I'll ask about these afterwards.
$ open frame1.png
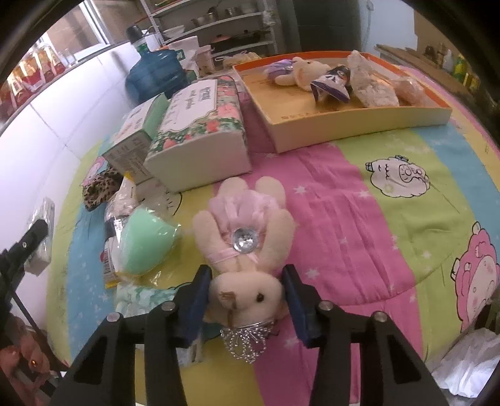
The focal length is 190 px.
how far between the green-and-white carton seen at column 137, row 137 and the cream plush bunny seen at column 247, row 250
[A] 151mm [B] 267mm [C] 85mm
A
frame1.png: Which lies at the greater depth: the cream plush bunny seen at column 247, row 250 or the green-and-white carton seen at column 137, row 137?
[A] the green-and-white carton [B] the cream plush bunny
A
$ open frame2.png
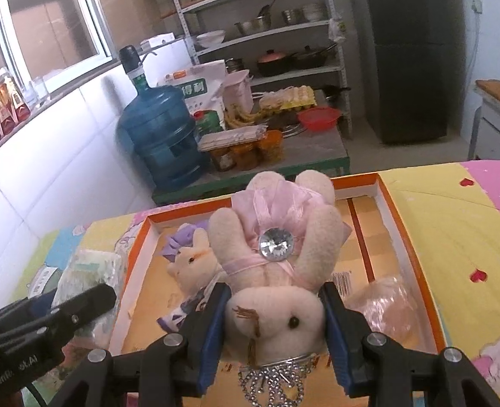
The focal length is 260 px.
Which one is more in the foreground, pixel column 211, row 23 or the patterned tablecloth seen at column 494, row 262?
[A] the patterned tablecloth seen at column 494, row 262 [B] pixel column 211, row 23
A
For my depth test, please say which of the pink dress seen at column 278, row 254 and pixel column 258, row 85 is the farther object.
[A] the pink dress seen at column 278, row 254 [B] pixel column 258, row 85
B
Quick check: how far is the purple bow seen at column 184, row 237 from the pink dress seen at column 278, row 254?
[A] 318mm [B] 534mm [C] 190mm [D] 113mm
C
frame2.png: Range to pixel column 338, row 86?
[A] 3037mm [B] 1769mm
B
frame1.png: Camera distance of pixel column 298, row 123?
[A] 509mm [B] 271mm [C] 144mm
C
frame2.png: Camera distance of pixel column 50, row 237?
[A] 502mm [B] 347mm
A
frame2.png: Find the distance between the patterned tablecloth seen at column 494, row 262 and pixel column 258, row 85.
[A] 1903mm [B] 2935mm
A
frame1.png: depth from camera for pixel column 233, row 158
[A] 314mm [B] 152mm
B
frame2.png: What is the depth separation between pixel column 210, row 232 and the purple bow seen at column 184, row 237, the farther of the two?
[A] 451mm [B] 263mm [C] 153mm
C
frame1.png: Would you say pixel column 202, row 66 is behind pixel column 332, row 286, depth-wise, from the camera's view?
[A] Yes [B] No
A
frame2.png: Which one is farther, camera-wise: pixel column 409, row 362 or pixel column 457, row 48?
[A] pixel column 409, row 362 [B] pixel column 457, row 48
B
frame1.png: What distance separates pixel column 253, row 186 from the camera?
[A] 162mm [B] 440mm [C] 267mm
A
